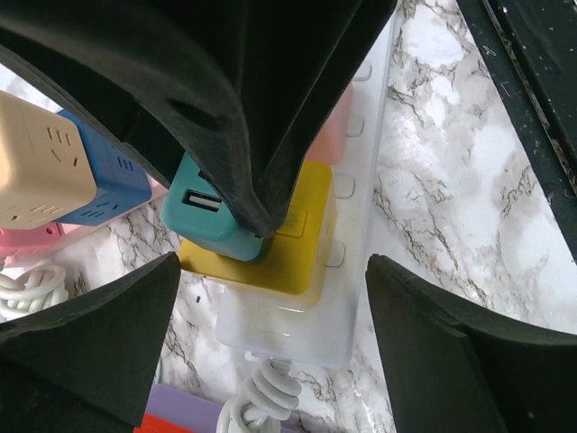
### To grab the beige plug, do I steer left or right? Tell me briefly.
From what I can see, left.

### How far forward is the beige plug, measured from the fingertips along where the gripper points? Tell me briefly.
Approx. 4.2 cm.

